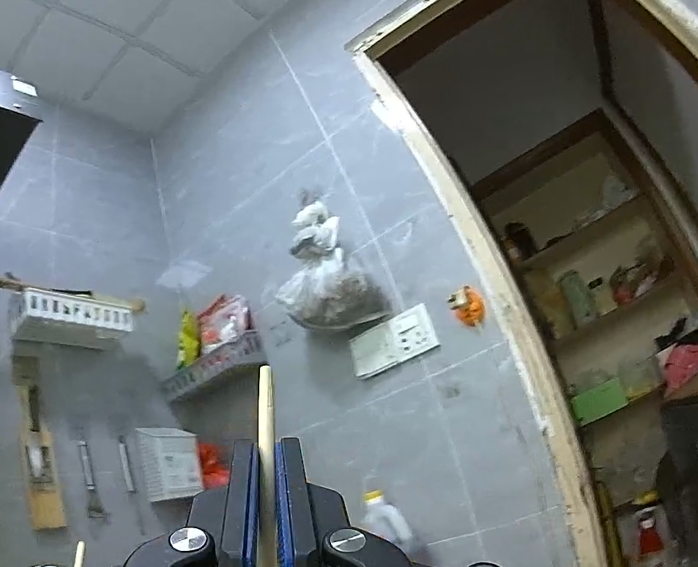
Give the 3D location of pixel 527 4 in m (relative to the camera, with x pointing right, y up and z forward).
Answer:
(0.706, 1.025, 1.336)

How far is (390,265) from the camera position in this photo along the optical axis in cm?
88.6

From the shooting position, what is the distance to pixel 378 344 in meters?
0.852

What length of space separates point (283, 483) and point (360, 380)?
0.784 m

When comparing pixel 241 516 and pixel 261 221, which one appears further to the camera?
pixel 261 221

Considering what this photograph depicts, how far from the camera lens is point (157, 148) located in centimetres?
142.3

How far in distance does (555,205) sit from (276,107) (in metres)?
1.471

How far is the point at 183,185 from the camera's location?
4.239 ft

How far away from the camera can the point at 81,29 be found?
39.12 inches

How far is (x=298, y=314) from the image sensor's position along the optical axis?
0.852 metres

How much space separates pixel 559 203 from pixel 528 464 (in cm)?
166.2

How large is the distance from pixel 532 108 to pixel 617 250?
753mm

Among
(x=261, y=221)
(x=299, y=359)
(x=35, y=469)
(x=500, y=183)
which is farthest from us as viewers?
(x=500, y=183)

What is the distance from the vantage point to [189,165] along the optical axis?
4.254ft

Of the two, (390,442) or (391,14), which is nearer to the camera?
(390,442)

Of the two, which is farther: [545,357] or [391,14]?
[391,14]

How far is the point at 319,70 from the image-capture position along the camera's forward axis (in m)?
1.094

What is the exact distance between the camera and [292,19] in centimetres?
119.7

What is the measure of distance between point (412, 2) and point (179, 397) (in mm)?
1153

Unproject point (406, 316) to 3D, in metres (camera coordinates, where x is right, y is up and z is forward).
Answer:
(0.107, -0.060, 0.838)

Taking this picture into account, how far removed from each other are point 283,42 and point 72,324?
97.9cm

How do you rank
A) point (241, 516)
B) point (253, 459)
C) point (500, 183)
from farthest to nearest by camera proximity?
point (500, 183) → point (253, 459) → point (241, 516)

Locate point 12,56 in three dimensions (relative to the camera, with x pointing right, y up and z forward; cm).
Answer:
(-93.5, 72.6, 93.6)
